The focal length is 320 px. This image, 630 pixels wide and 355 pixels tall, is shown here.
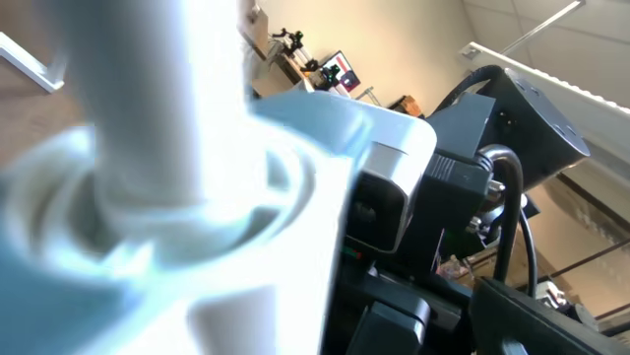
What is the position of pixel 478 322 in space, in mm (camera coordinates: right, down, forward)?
(46, 39, 86)

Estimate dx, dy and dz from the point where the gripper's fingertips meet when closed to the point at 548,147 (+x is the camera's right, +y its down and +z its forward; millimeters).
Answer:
(114, -51, 54)

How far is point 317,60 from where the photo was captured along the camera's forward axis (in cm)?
274.3

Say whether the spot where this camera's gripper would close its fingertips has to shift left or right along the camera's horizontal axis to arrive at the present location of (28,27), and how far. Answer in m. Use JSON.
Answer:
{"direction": "left", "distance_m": 0.447}

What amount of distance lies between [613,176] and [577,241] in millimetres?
734

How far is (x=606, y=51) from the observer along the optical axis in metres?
2.700

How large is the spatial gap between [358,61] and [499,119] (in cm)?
305.3

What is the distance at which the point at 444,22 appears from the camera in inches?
127.89

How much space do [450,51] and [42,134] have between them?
3.847 metres

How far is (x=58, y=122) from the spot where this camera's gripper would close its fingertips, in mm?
513

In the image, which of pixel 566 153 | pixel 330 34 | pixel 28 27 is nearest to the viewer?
pixel 566 153

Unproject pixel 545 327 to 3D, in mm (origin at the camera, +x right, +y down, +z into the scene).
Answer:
(49, 31, 65)

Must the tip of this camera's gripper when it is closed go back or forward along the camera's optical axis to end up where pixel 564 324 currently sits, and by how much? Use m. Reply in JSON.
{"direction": "back", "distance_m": 0.032}

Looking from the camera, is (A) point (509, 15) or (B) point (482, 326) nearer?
(B) point (482, 326)

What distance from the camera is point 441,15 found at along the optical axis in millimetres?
3185

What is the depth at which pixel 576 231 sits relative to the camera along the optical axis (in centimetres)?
328.6

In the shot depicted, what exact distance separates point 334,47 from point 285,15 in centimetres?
53.9

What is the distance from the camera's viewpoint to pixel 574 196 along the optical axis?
3243mm

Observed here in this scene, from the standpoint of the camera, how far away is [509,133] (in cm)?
15.7

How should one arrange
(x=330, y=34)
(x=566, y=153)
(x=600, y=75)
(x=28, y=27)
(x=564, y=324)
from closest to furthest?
1. (x=564, y=324)
2. (x=566, y=153)
3. (x=28, y=27)
4. (x=330, y=34)
5. (x=600, y=75)

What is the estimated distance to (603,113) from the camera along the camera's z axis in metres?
2.798

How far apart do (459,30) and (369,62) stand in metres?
1.187

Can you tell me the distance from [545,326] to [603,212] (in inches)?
170.03

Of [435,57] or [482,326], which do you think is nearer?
[482,326]

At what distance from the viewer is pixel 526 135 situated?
0.503 ft

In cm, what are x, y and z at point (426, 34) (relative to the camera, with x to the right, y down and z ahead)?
(119.5, -146.3, 321.4)

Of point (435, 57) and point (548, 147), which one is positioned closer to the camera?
point (548, 147)
